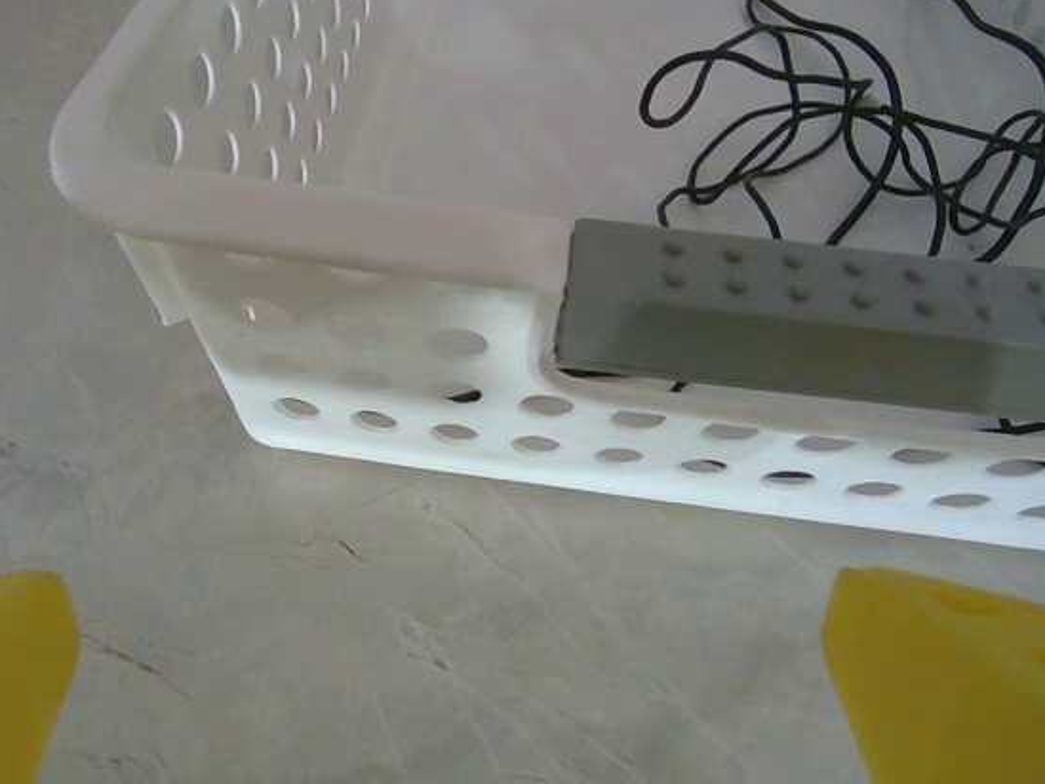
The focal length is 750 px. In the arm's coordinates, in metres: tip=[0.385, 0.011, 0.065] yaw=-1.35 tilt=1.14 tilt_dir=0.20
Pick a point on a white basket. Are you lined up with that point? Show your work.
White basket: at (349, 126)
Going straight down, the gripper lands at: (438, 703)
Gap right in the image ≈ -0.025 m
Gap up in the image ≈ 0.142 m
Image right, in the arm's axes = (cos(yaw), sin(yaw)) = (cos(-1.35), sin(-1.35)) = (0.219, -0.976)
Image up, in the arm's axes = (-sin(yaw), cos(yaw)) = (0.976, 0.219)
Move = gap right * image right + gap up * image up = -0.025 * (0.219, -0.976) + 0.142 * (0.976, 0.219) = (0.133, 0.055) m
New position = tip + move = (0.385, 0.011) + (0.133, 0.055) = (0.518, 0.066) m
Distance to move = sqrt(0.133^2 + 0.055^2) = 0.144 m
Lined up (within 0.02 m)? 0.144 >= 0.02, so no
